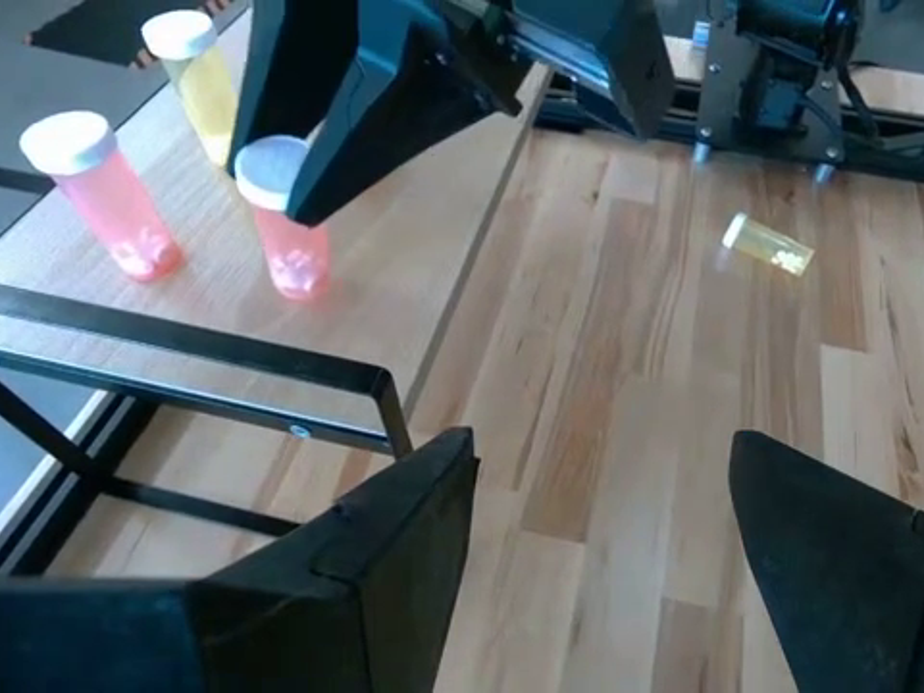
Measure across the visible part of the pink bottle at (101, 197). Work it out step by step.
True span ≈ 2.4 cm
Opposite edges: (81, 215), (132, 171)
Apparent span = √((132 − 81)² + (215 − 171)²) = 67 px
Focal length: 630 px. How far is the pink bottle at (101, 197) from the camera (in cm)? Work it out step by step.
Distance = focal length × true span / apparent span = 630 × 2.4 / 67 = 22.6 cm
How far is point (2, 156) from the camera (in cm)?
181.3
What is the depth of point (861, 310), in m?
0.449
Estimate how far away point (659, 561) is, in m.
0.337
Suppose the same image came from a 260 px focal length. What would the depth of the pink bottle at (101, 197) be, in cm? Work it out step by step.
Distance = focal length × true span / apparent span = 260 × 2.4 / 67 = 9.3 cm
